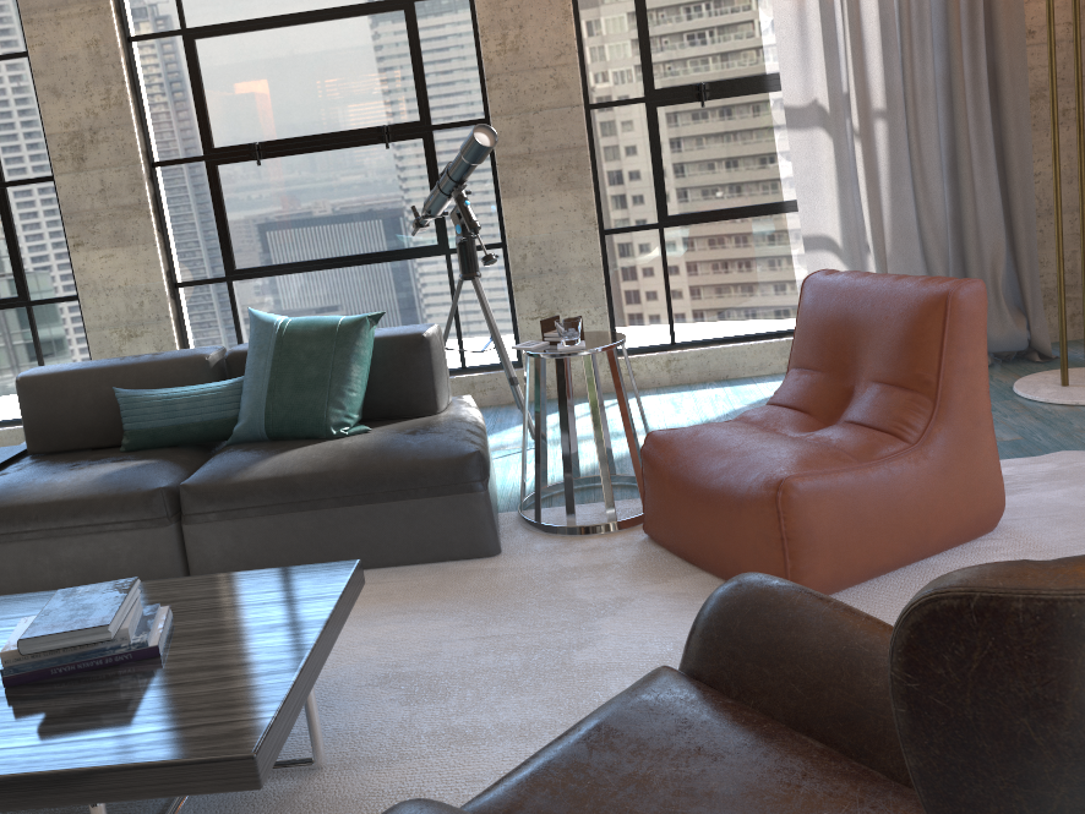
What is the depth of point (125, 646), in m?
2.332
